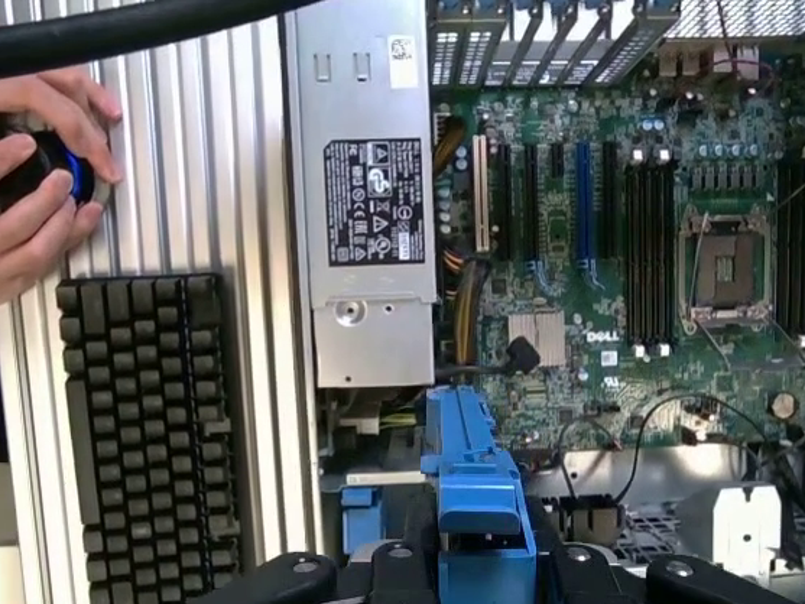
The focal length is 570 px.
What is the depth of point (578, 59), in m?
0.389
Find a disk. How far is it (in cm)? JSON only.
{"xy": [476, 479], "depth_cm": 12.9}
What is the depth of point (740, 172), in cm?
45.0
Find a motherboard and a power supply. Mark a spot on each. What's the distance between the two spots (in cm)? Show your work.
Motherboard: pixel (649, 247), depth ≈ 45.1 cm
Power supply: pixel (373, 190), depth ≈ 29.5 cm
Offset in the image plane ≈ 20.3 cm
Depth offset = 45.1 − 29.5 = 15.6 cm
Straight-line distance = √(offset in the image plane² + depth offset²) = √(20.3² + 15.6²) = 25.6 cm
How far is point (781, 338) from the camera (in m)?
0.466
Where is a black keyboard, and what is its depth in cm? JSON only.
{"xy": [152, 448], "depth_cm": 43.8}
